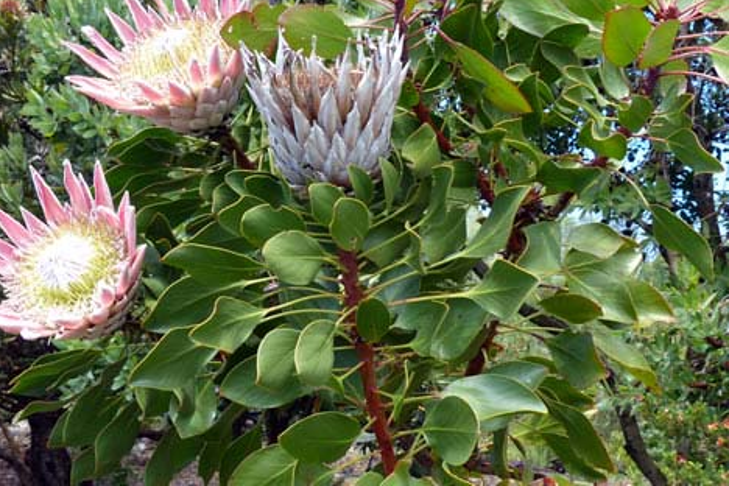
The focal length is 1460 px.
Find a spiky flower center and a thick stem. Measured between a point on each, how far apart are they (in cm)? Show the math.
Spiky flower center: pixel (66, 270), depth ≈ 147.5 cm
Thick stem: pixel (366, 363), depth ≈ 141.3 cm
Gap in the image plane ≈ 31.2 cm
Depth gap = 147.5 - 141.3 = 6.2 cm
Straight-line distance = √(gap in the image plane² + depth gap²) = √(31.2² + 6.2²) = 31.8 cm
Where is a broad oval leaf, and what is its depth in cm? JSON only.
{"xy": [496, 396], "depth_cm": 135.9}
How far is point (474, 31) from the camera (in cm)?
145.7
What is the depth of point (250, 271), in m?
1.424
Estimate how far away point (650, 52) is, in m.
1.403
